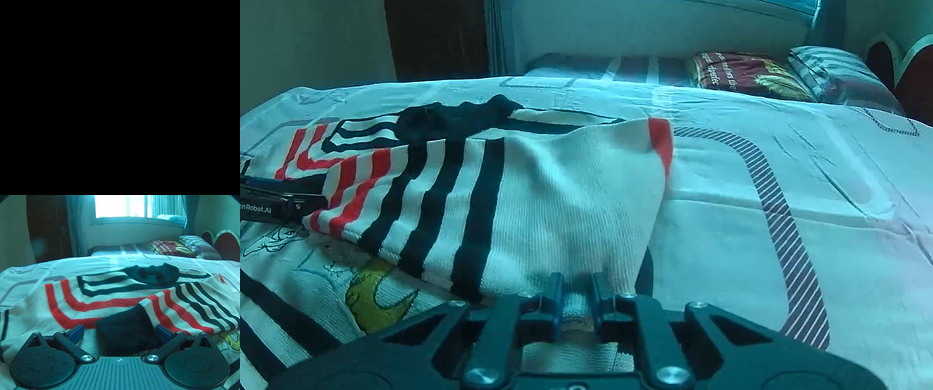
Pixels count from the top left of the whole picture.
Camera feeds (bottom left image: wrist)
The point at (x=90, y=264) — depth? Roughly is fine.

Roughly 33 cm.

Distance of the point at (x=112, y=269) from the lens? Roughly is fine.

Roughly 30 cm.

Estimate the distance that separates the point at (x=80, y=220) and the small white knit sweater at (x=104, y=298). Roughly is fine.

Roughly 162 cm.

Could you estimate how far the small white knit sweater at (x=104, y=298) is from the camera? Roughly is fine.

Roughly 21 cm.

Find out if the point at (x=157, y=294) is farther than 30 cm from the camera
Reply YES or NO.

NO.

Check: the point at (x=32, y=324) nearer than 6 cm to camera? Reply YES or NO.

NO.

